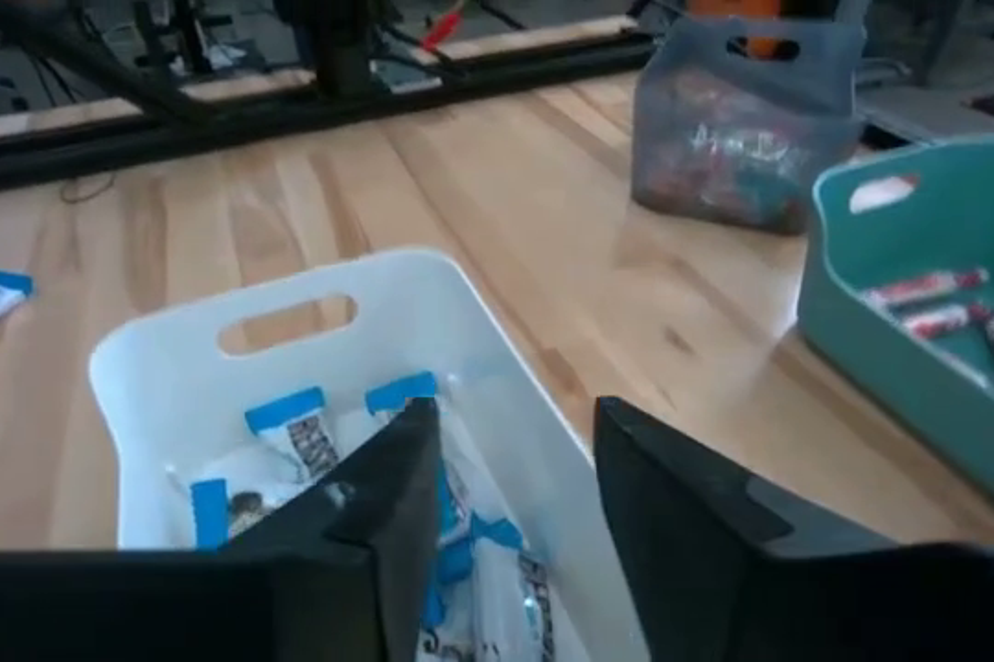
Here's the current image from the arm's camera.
To hold on to the white bin at [177, 388] for as long as possible while panning, which way should the camera go, right or left?
=> Left.
To fix the centring error on the teal bin at [980, 217], should the camera be rotated left or right?
=> Right.
